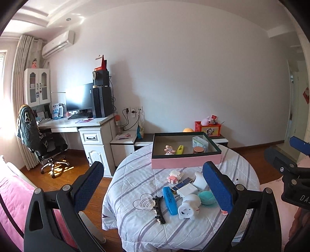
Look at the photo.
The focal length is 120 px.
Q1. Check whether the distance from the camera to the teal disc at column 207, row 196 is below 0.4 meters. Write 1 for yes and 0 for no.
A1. 1

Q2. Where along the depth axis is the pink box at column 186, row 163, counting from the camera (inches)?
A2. 16.9 inches

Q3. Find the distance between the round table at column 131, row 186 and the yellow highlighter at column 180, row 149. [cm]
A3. 28.1 centimeters

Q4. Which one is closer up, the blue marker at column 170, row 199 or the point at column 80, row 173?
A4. the blue marker at column 170, row 199

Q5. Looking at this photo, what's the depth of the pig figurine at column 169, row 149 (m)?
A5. 0.495 meters

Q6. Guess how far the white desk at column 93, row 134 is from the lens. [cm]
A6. 117.5 centimeters

